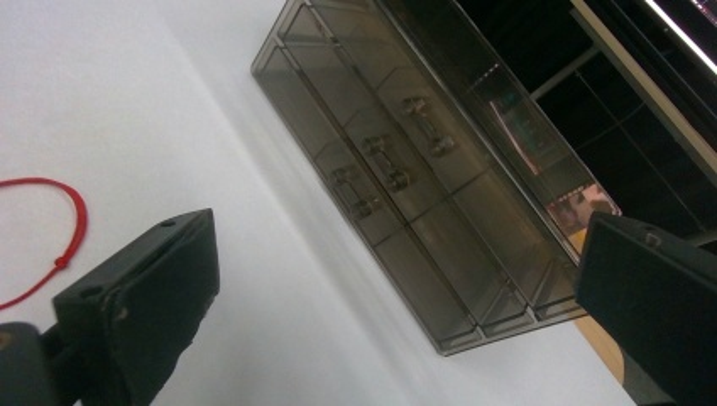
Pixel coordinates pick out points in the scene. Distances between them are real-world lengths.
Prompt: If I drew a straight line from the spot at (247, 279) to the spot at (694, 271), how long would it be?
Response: 16.9 centimetres

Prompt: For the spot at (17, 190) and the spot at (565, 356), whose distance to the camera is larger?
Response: the spot at (565, 356)

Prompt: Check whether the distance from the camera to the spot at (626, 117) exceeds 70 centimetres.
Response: yep

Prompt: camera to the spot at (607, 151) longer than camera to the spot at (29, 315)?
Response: yep

